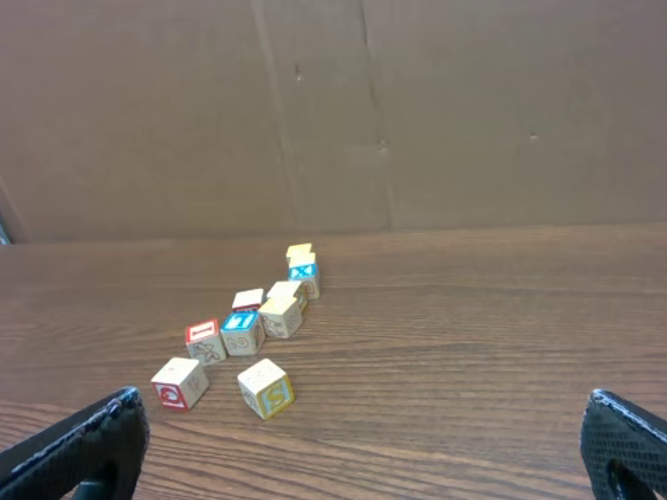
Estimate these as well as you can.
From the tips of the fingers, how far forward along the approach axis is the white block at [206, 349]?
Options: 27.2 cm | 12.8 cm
27.2 cm

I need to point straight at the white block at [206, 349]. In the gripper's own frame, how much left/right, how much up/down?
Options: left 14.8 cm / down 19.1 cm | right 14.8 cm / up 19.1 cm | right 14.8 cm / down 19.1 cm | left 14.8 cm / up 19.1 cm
left 14.8 cm / down 19.1 cm

